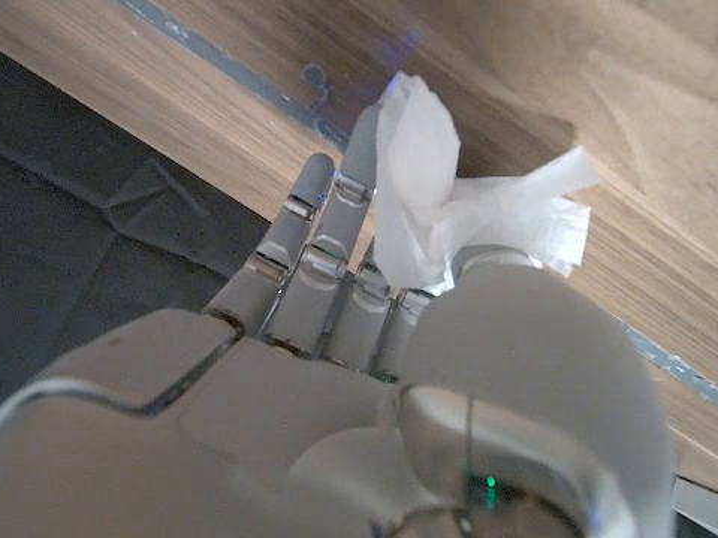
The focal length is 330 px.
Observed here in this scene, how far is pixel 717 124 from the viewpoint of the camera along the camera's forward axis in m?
0.081

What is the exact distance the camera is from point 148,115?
0.974ft

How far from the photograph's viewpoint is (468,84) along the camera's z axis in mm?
106

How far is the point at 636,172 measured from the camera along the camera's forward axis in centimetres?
10.3

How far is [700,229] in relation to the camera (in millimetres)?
109

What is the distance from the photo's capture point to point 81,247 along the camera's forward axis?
0.397 metres

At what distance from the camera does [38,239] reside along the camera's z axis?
39.1 centimetres

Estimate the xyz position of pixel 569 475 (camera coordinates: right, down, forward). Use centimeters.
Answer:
(3.0, 2.8, 4.6)

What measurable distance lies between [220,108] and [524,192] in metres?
0.189

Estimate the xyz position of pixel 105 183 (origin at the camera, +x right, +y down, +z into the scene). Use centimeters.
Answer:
(-30.3, -9.4, 40.8)

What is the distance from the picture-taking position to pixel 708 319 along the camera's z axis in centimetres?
14.9

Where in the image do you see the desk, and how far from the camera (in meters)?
[658, 120], 0.087 meters

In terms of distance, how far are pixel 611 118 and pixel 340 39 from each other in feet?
0.286

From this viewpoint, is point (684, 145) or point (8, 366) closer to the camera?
point (684, 145)

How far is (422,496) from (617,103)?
10.1cm

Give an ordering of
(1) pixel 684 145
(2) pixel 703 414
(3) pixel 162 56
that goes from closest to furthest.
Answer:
(1) pixel 684 145 < (3) pixel 162 56 < (2) pixel 703 414

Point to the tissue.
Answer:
(456, 211)

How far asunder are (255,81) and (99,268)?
35.4cm

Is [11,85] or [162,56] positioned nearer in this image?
[162,56]
